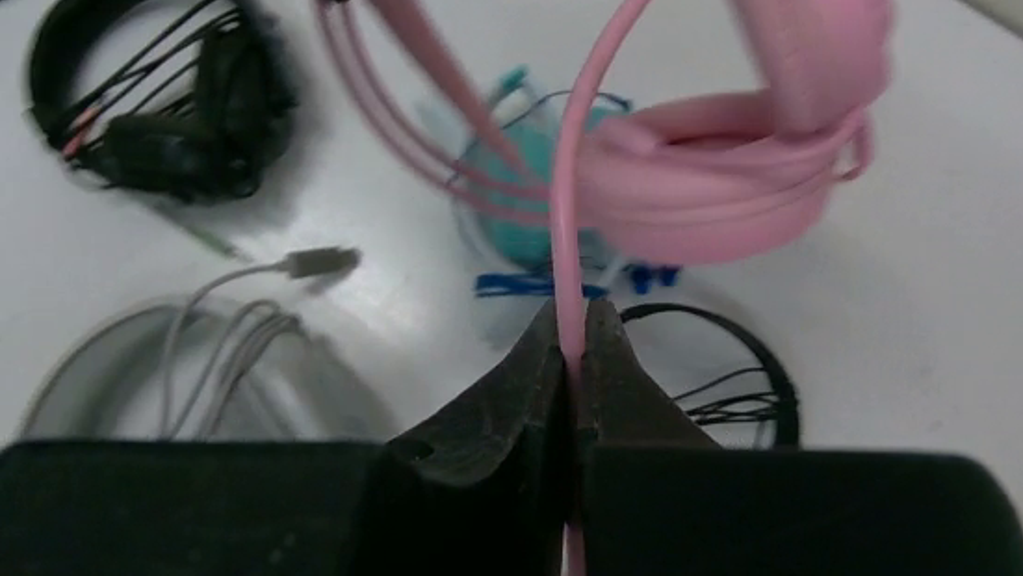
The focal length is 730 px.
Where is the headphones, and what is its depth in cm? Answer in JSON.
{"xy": [197, 147], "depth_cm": 44.2}
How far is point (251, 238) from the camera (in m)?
0.499
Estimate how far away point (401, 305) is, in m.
0.497
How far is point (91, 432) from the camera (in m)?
0.440
